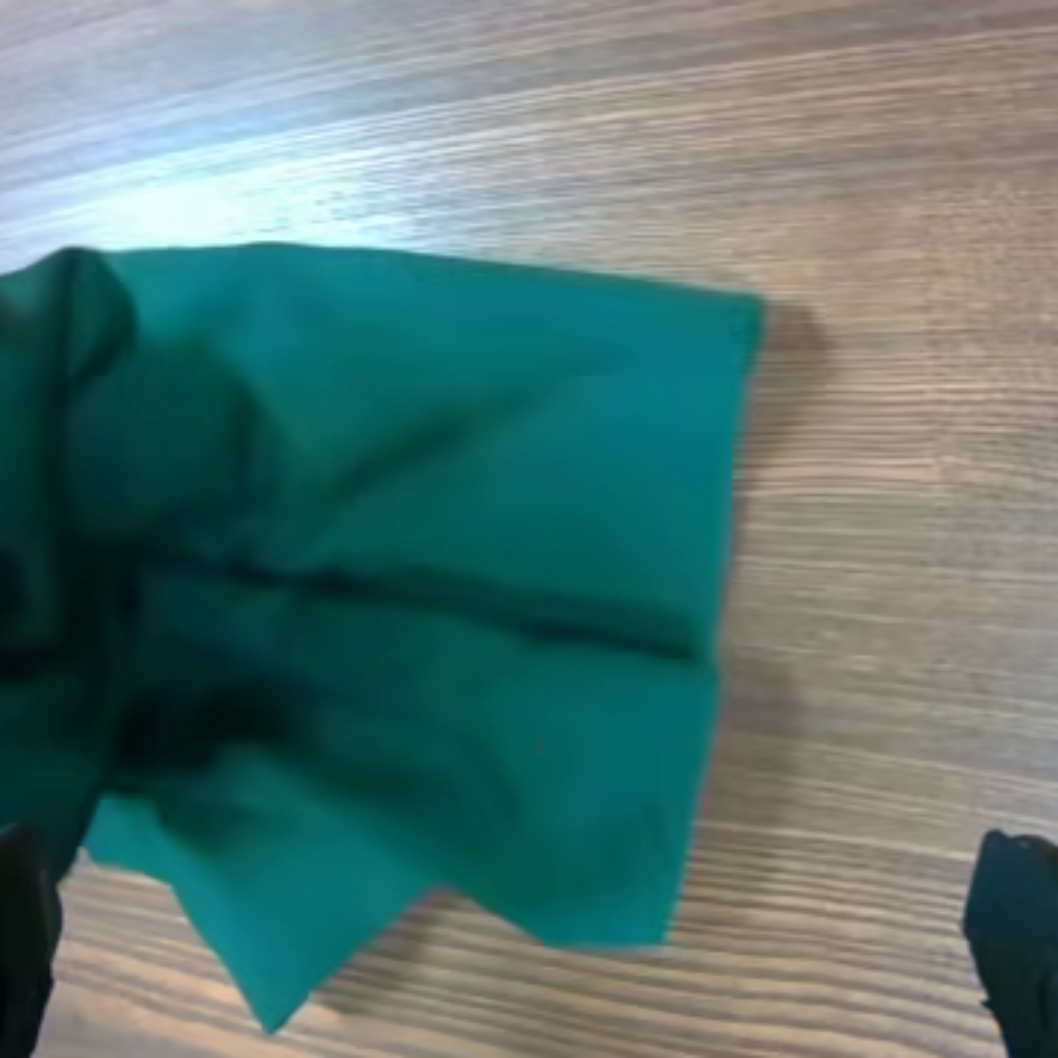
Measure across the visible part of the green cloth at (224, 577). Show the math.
Real size ≈ 28.2 cm
Edges: (187, 908), (263, 245)
Size in the image = sqrt((263 - 187)^2 + (908 - 245)^2) = 667 px
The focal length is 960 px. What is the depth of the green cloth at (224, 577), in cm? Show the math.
Depth = focal length * real size / size in the image = 960 * 28.2 / 667 = 40.6 cm
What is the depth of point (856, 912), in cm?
33.2
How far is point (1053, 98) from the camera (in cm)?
29.7
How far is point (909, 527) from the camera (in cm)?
31.9
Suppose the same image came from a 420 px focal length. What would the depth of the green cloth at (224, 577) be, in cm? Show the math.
Depth = focal length * real size / size in the image = 420 * 28.2 / 667 = 17.8 cm
